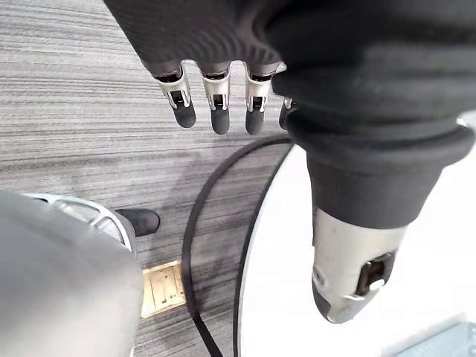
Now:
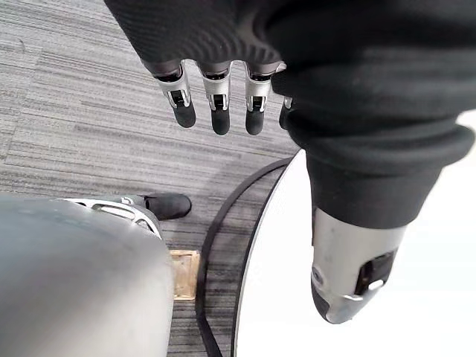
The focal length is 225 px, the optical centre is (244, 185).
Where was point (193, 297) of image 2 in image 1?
[184, 302]
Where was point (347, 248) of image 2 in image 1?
on the gripper
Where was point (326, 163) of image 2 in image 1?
on the gripper
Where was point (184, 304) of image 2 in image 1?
[178, 310]
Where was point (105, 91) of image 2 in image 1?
[15, 110]
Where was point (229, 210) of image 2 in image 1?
[200, 213]
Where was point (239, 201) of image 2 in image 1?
[208, 201]
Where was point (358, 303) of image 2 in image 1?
on the gripper
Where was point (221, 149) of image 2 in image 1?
[176, 152]
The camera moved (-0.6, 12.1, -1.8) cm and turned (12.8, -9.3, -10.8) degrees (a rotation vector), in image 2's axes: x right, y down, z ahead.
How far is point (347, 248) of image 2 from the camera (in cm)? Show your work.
In image 1: it moves with the camera, so can't triangulate
Estimated depth ~ 7.2 cm
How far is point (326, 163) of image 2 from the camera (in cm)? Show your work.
In image 1: it moves with the camera, so can't triangulate
Estimated depth ~ 6.2 cm
